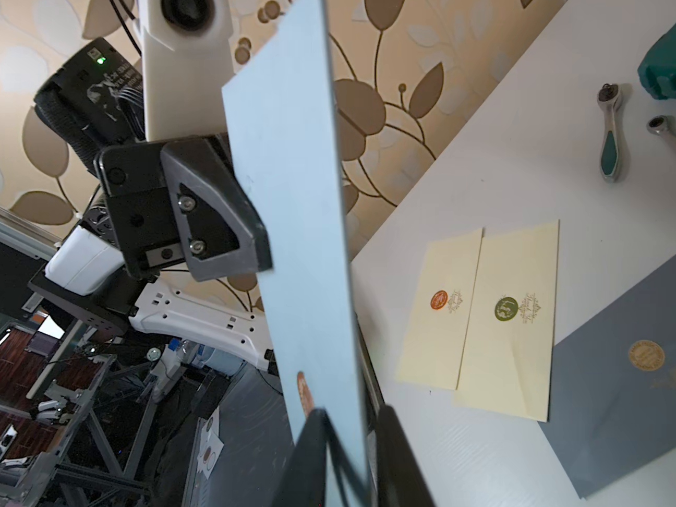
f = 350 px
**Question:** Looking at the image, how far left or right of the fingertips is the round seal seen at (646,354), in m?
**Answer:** 0.250 m right

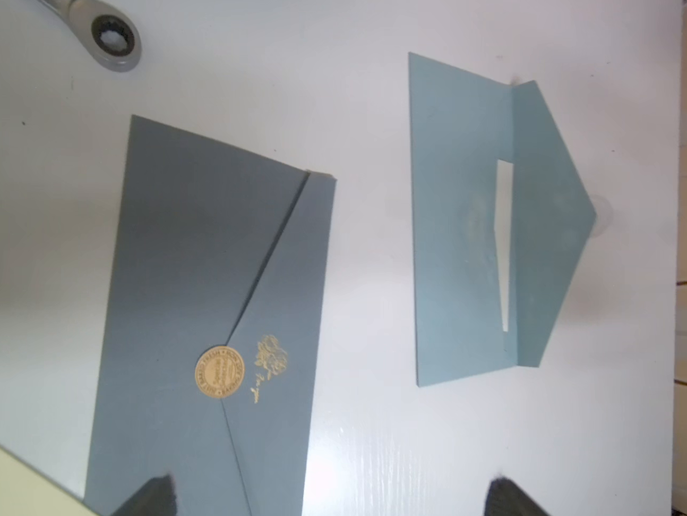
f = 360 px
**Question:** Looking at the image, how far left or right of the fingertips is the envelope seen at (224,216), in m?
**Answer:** 0.056 m left

